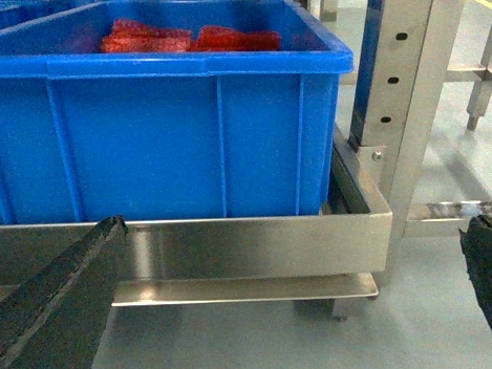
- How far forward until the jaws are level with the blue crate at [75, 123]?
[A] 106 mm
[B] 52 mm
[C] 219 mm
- C
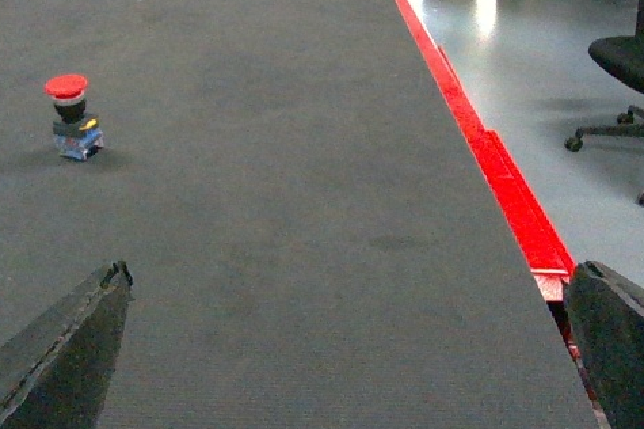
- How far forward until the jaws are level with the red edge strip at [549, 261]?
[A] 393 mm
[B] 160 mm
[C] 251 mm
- C
